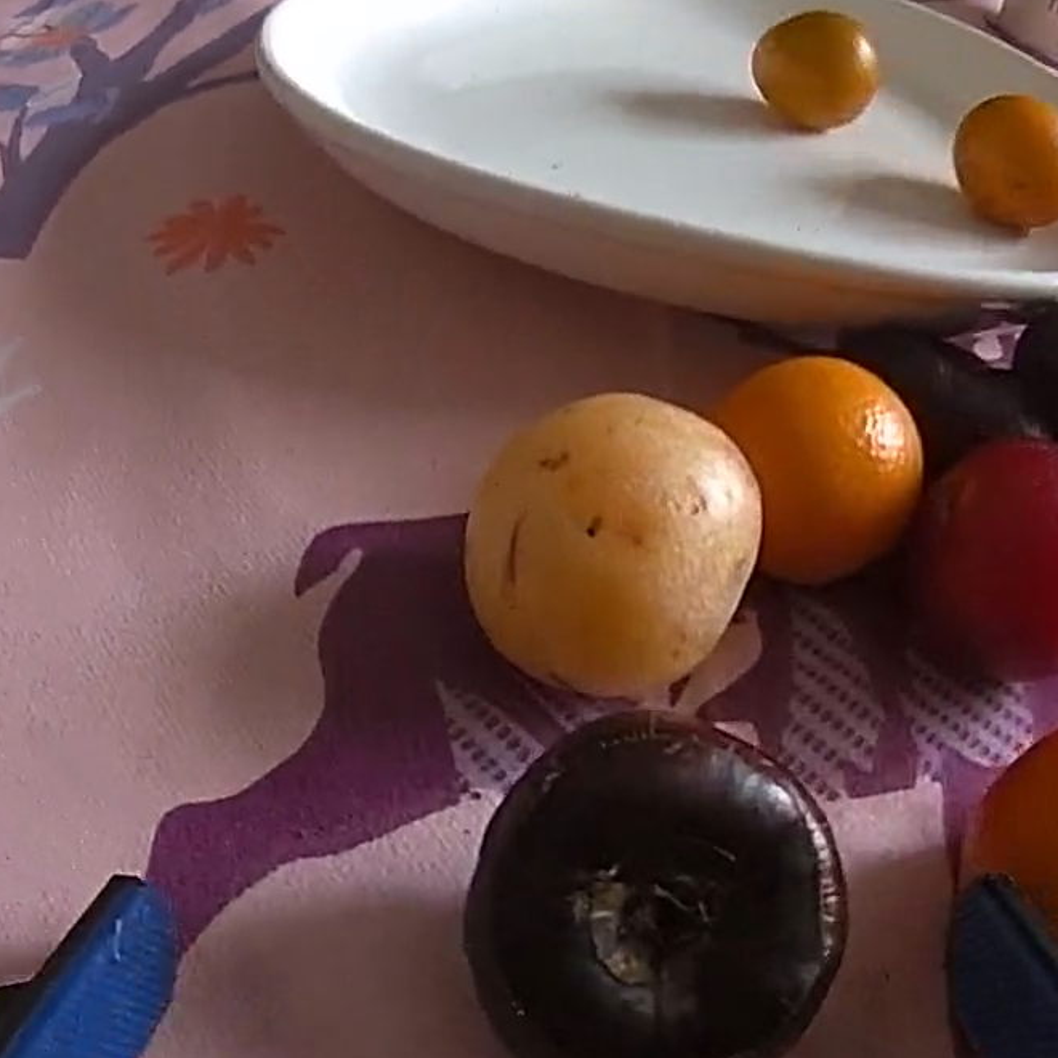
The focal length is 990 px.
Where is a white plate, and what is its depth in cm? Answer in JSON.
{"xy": [557, 103], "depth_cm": 25.9}
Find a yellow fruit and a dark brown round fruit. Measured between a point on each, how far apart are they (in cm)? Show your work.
Yellow fruit: pixel (611, 529), depth ≈ 12.3 cm
Dark brown round fruit: pixel (654, 912), depth ≈ 10.1 cm
Gap across the image ≈ 4.3 cm
Depth gap = 12.3 - 10.1 = 2.2 cm
Straight-line distance = √(gap across the image² + depth gap²) = √(4.3² + 2.2²) = 4.8 cm
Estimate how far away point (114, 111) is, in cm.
25.6
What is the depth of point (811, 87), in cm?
25.0
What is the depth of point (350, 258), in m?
0.208
